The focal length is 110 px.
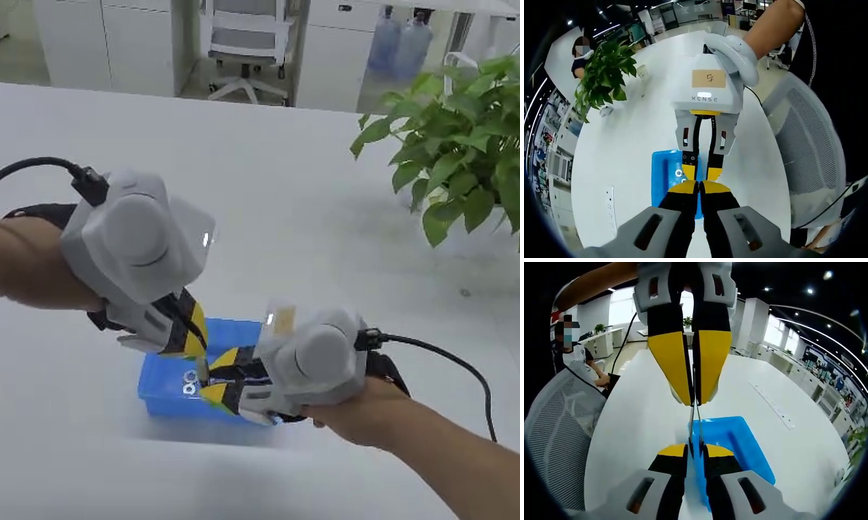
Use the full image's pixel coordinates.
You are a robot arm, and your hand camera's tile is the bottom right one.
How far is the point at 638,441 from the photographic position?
0.20 meters

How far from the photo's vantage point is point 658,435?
0.23 m

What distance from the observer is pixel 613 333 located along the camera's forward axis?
9.226 feet

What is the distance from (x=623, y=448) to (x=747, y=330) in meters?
4.46

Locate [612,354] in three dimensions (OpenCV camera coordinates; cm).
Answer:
(-267.3, -124.3, 270.5)

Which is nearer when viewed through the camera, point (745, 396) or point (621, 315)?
point (745, 396)

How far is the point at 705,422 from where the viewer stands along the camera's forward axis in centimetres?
21.1

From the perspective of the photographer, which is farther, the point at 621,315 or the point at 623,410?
the point at 621,315

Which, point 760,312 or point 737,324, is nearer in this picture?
point 760,312

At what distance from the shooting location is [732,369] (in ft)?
1.99

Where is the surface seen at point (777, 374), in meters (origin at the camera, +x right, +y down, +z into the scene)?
(0.643, -0.152, 0.740)

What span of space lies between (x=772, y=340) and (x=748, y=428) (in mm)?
5432

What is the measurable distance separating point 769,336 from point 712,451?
5411mm

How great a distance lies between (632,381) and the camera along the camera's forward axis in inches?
14.84

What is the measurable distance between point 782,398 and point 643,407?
22.94 inches

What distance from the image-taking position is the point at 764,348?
2.85 meters

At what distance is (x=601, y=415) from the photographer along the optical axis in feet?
0.73
